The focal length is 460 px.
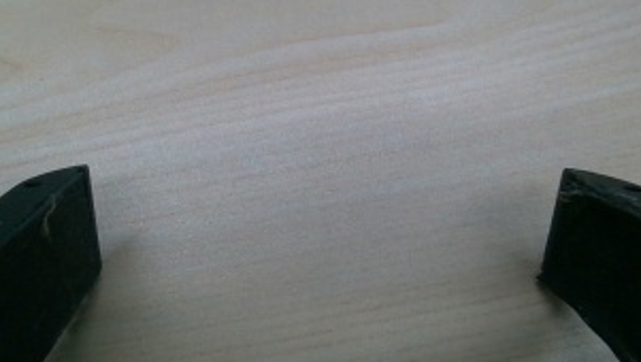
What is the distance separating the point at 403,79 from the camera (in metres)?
0.134

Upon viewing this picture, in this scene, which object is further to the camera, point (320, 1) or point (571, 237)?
point (320, 1)

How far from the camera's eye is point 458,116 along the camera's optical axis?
13.1cm

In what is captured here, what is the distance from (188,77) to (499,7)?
3.82 inches

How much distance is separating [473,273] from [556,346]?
20 millimetres

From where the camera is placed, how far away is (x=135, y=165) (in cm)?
11.9

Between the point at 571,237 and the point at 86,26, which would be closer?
the point at 571,237

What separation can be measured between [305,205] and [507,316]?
0.051 meters

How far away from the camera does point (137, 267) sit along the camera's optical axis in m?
0.093

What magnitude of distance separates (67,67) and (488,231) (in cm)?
12.3

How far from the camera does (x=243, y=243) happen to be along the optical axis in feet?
0.377

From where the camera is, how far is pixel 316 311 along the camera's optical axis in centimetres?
11.1

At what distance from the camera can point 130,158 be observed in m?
0.120

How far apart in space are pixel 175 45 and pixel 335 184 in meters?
0.064

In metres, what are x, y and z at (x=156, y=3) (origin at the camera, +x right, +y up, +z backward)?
(-0.052, 0.056, -0.139)

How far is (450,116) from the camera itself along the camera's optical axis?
131mm

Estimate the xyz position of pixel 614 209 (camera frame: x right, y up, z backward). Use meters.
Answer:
(0.048, -0.005, -0.080)

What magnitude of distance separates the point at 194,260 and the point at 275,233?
0.069 feet

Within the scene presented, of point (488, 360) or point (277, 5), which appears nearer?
point (488, 360)

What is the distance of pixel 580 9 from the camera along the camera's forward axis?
0.144 metres

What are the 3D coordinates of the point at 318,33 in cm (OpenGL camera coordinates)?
(-0.1, 4.5, -13.8)
